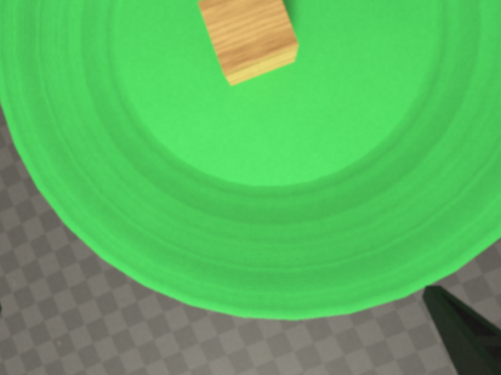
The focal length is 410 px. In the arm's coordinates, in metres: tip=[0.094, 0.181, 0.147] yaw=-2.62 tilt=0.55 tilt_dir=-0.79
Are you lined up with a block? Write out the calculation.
Block: at (249, 28)
Going straight down, the gripper lands at: (241, 224)
Offset right in the image ≈ 0.007 m
Offset up in the image ≈ 0.085 m
Image right, in the arm's axes = (cos(yaw), sin(yaw)) = (cos(-2.62), sin(-2.62)) = (-0.867, -0.498)
Image up, in the arm's axes = (-sin(yaw), cos(yaw)) = (0.498, -0.867)
Move = offset right × image right + offset up × image up = 0.007 × (-0.867, -0.498) + 0.085 × (0.498, -0.867) = (0.036, -0.077) m
Goal = tip + move = (0.094, 0.181) + (0.036, -0.077) = (0.130, 0.104) m
Length of the move = √(0.036² + (-0.077)²) = 0.085 m
Lined up (within 0.02 m)? 0.085 ≥ 0.02, so no
